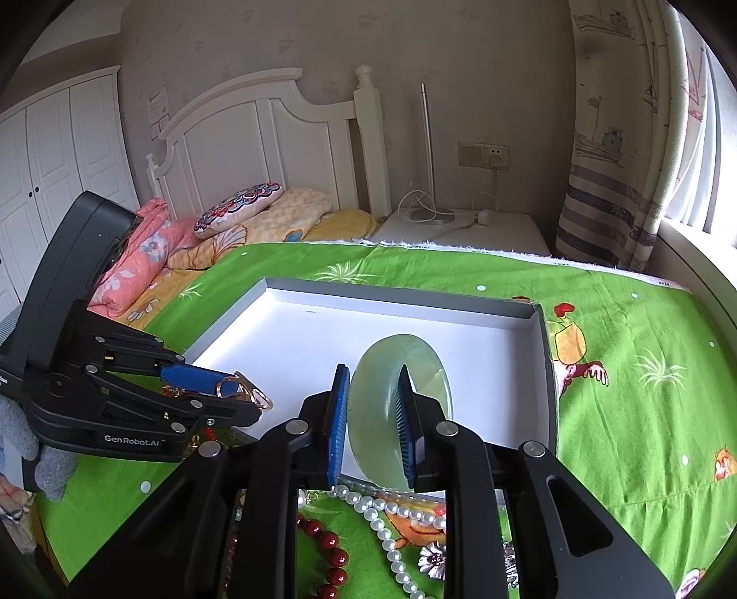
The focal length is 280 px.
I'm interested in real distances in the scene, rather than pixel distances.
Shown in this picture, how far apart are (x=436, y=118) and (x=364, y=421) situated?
0.996 metres

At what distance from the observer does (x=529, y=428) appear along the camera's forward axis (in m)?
0.155

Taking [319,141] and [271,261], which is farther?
[319,141]

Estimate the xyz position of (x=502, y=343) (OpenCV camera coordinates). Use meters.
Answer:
(0.113, 0.033, 0.224)

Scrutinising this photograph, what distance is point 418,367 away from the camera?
116 mm

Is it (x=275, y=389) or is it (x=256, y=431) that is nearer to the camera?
(x=256, y=431)

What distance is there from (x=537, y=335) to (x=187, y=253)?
1077 mm

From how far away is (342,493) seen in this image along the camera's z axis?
0.441 feet

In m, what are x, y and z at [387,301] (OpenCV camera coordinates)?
(0.016, -0.003, 0.271)

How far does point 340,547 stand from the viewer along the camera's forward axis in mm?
115

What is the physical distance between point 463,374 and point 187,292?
1.302 ft

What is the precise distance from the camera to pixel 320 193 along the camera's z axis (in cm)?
104.4

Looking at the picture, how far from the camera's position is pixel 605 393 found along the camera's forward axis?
0.161m

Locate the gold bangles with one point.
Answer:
(251, 387)

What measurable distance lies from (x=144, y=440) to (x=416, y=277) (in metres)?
0.305

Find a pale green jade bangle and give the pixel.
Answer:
(429, 364)

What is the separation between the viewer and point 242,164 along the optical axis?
3.564ft

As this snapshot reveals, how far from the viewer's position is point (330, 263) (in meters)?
0.384

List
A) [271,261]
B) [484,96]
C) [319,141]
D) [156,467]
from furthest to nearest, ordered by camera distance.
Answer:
[319,141]
[484,96]
[271,261]
[156,467]
